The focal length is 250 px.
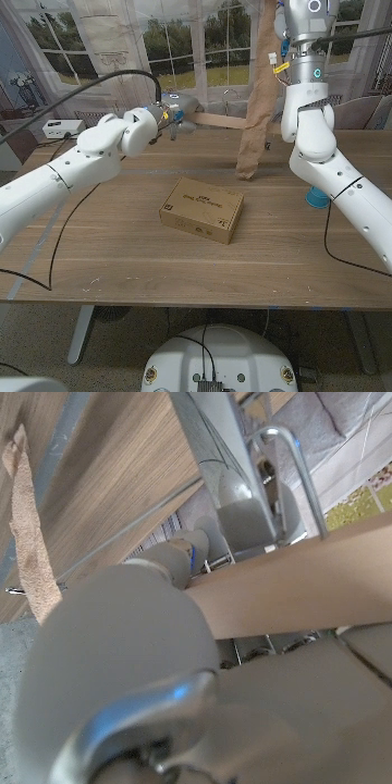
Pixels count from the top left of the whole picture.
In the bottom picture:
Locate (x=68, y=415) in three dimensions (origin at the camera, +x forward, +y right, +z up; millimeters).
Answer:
(296, -135, 172)

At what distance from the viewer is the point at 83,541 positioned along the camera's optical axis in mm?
547

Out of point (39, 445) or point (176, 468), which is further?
point (176, 468)

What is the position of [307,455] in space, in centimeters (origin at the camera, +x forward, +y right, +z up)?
(37.7, 17.7, 19.2)

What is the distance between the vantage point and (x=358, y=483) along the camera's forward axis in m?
0.327

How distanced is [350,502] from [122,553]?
21.00 inches

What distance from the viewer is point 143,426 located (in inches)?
13.43

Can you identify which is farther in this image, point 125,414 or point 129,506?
point 129,506

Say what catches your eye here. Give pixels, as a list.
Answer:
- slat (323, 577)

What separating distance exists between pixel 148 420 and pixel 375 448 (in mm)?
300

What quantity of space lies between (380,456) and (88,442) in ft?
1.231

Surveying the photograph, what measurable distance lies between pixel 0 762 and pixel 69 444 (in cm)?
73.9

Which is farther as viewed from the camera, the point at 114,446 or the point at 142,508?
the point at 142,508

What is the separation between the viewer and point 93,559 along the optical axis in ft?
2.089

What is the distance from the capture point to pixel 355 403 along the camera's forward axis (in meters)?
0.321

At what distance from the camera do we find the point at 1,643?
774 mm

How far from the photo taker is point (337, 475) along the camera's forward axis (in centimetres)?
34.8

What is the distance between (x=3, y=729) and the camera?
0.706 metres
